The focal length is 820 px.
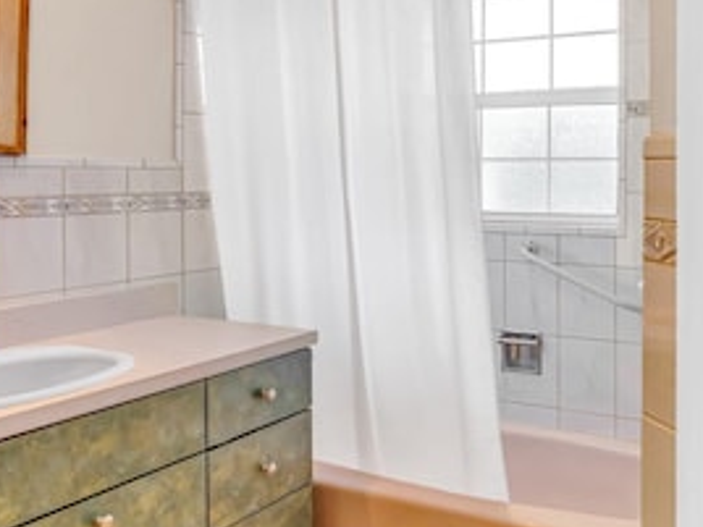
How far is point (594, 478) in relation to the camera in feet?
8.47

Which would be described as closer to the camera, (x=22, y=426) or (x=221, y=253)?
(x=22, y=426)

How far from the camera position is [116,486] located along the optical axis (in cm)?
177

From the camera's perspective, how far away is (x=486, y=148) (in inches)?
119

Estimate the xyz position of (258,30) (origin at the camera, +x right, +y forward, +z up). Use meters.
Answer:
(-0.26, 2.35, 0.67)

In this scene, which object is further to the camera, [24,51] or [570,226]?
[570,226]

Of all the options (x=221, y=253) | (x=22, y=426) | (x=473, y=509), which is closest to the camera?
(x=22, y=426)

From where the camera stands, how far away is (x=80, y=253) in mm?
2277

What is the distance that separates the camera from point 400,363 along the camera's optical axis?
7.29 ft

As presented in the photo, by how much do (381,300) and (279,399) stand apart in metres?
0.36

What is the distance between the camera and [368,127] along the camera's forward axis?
214 cm

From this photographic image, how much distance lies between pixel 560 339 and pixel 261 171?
119 cm

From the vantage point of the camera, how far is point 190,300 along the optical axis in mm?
2621

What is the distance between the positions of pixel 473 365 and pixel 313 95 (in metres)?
0.84

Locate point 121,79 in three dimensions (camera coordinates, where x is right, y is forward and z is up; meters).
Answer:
(-0.63, 2.38, 0.52)

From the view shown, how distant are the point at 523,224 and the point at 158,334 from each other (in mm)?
1313

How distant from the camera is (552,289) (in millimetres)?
2831

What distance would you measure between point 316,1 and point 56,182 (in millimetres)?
816

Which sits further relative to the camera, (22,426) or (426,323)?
(426,323)

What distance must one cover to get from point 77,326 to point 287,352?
1.79 ft

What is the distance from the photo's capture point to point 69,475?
168 cm

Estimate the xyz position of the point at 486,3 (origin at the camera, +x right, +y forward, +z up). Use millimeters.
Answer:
(506, 2953, 973)

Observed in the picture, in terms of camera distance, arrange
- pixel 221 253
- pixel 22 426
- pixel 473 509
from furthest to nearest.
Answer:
pixel 221 253 → pixel 473 509 → pixel 22 426
